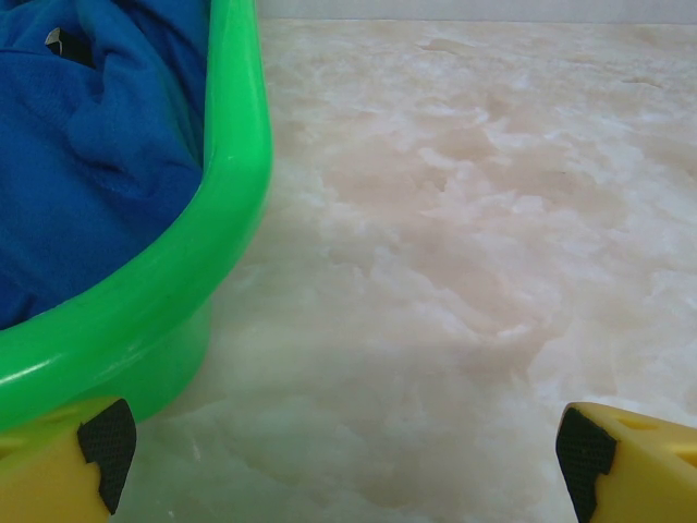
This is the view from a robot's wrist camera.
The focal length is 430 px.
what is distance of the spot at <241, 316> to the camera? Approximately 183mm.
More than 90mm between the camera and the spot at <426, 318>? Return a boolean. True
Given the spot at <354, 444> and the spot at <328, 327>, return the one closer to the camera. The spot at <354, 444>.
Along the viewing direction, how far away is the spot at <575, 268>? Approximately 204mm.
